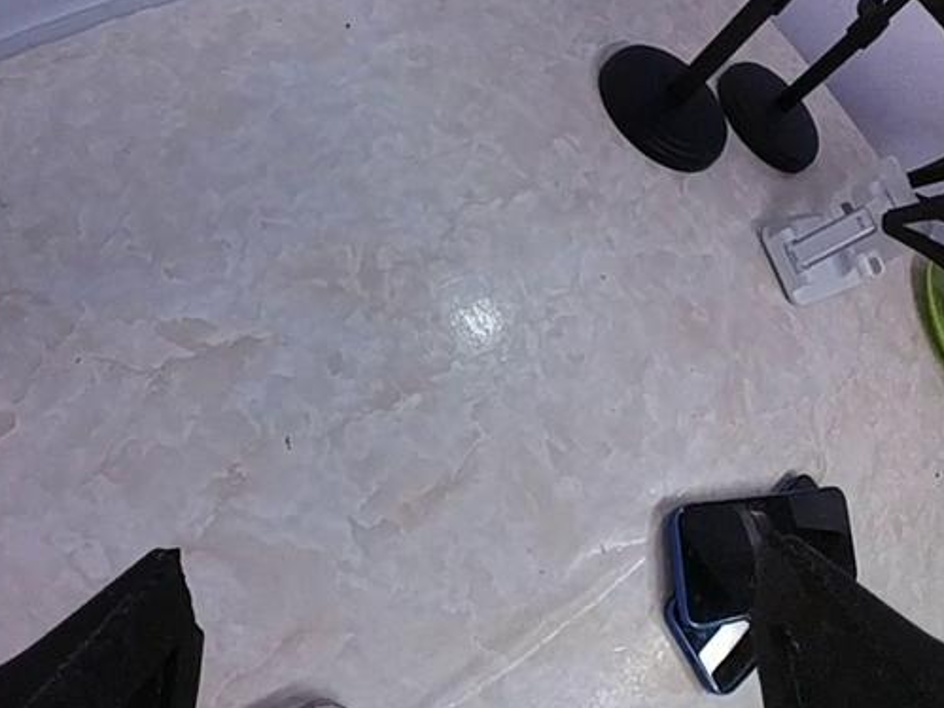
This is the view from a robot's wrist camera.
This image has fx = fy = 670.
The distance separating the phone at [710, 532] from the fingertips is 28.6 centimetres.
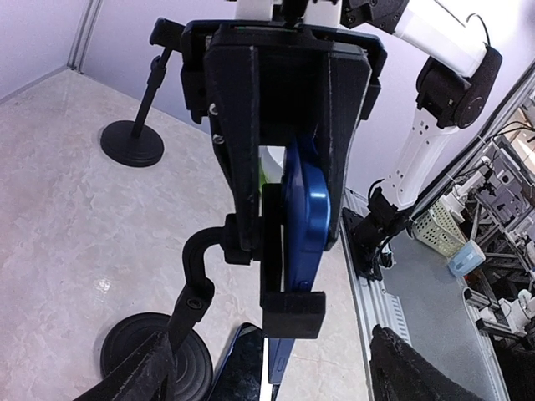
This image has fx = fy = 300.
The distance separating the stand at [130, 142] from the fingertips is 43.9 centimetres.
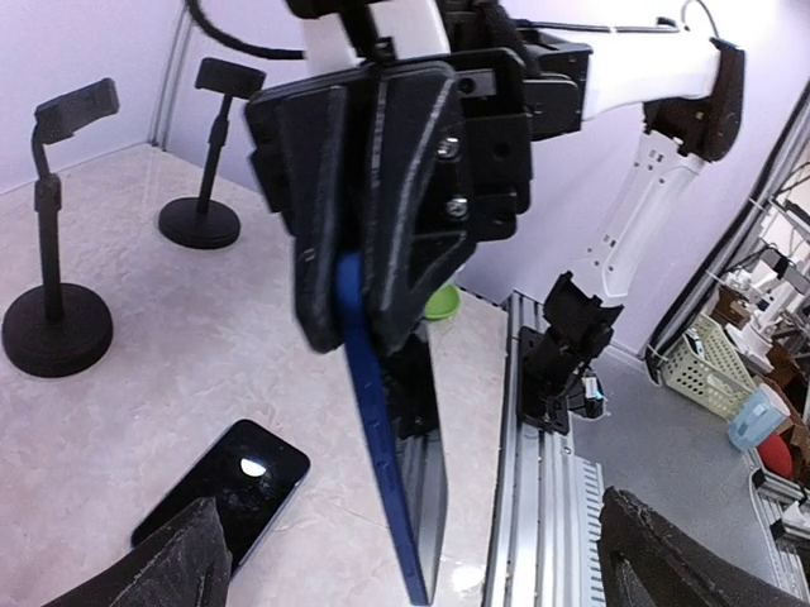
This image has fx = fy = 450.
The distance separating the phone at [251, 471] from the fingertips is 25.0 centimetres.
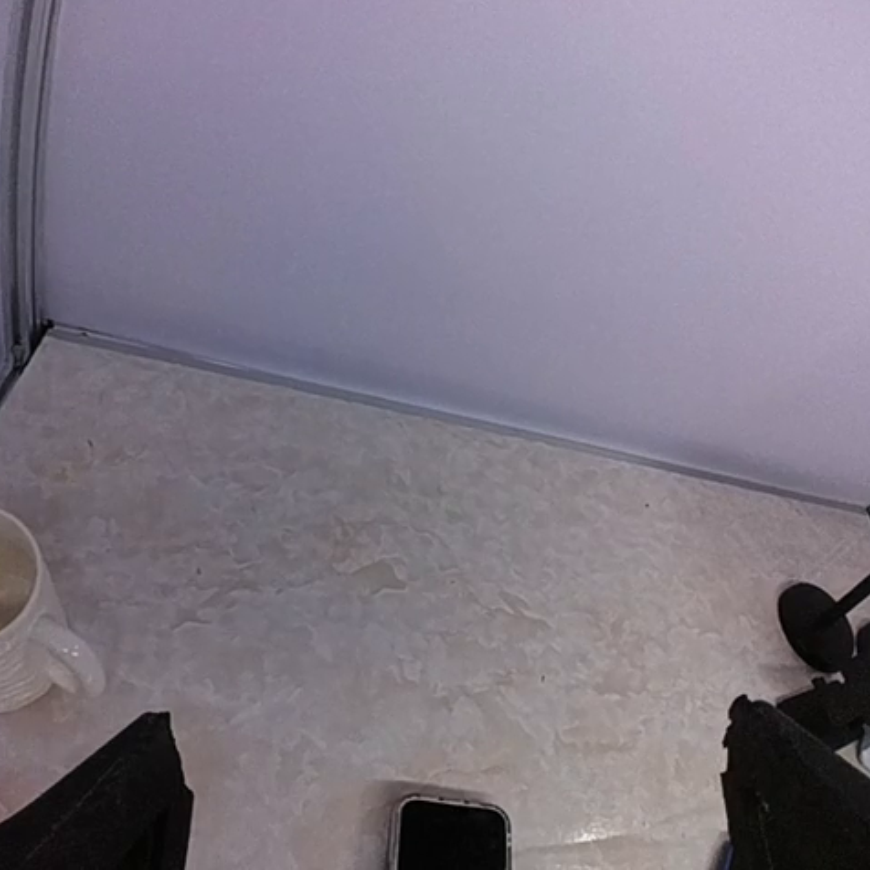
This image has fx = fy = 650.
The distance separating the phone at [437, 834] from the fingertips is 30.1 centimetres.
